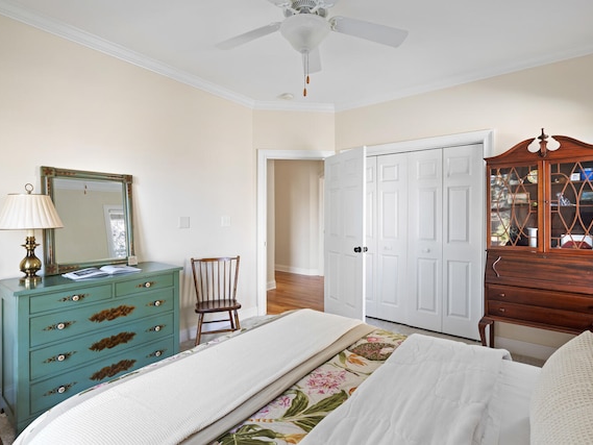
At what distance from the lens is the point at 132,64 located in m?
2.85

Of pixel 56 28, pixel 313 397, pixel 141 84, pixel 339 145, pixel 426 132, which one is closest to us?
pixel 313 397

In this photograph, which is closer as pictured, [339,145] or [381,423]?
[381,423]

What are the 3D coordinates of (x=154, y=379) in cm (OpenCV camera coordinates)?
(-50, 56, 119)

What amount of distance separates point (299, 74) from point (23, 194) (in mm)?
2389

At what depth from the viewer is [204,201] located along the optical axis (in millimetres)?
3460

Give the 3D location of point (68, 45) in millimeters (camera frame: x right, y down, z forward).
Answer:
(-1668, -1297, 2465)

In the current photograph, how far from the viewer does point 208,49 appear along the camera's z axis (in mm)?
2734

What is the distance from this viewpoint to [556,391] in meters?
0.91

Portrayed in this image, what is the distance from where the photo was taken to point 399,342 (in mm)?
1695

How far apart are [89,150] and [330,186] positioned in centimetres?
241

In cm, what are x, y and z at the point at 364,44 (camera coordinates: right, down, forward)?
(53, -140, 261)

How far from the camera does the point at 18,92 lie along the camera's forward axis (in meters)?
2.23

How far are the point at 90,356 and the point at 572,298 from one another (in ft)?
10.8

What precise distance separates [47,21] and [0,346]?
7.12 ft

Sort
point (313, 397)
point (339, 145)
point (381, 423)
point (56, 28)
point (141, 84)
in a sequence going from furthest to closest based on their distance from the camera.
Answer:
1. point (339, 145)
2. point (141, 84)
3. point (56, 28)
4. point (313, 397)
5. point (381, 423)

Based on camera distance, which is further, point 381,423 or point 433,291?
point 433,291

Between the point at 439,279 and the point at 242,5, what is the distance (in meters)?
2.98

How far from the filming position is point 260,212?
399cm

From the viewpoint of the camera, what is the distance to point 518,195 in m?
2.68

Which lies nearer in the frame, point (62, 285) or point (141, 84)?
point (62, 285)

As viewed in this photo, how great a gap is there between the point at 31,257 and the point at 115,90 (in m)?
1.45

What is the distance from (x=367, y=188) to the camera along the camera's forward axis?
3910 millimetres
